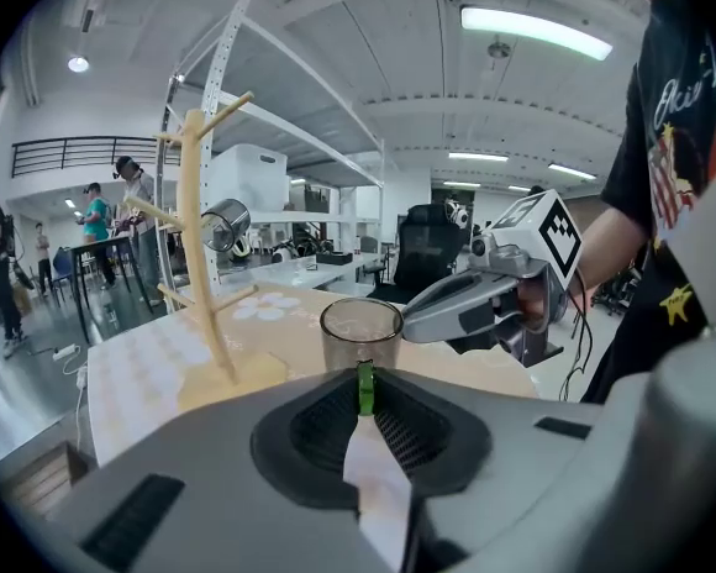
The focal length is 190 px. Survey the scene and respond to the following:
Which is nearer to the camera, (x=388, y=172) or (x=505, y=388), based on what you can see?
(x=505, y=388)

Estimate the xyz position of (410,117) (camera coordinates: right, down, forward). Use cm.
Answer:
(85.4, -276.4, 232.3)

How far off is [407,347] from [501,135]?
410.6cm

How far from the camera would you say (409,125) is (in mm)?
2570

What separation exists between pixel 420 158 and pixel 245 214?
508.5cm

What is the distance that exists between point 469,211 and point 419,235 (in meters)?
4.423

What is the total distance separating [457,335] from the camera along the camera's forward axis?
138mm

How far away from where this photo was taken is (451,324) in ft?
0.450

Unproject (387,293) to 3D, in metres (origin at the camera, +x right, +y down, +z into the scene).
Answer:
(0.226, 0.053, 1.435)

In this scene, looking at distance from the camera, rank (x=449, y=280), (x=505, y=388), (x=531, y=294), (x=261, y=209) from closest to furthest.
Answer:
(x=531, y=294) → (x=449, y=280) → (x=505, y=388) → (x=261, y=209)

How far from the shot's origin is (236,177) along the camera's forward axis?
1.747 feet

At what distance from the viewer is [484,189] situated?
422.0 centimetres

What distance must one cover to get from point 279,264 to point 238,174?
93.2 centimetres

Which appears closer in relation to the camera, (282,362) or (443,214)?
(282,362)

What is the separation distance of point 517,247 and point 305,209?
3.844ft

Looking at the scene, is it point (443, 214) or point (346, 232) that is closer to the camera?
point (443, 214)

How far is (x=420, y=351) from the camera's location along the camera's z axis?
30.8cm

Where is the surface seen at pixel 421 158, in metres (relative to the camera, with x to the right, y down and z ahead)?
(1.572, -3.164, 3.893)

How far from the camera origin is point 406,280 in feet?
4.941

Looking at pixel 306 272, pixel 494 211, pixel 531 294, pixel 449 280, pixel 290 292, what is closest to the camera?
pixel 531 294

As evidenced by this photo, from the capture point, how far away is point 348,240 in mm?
2290

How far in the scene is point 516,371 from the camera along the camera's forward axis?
0.234m

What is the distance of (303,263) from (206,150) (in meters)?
1.095
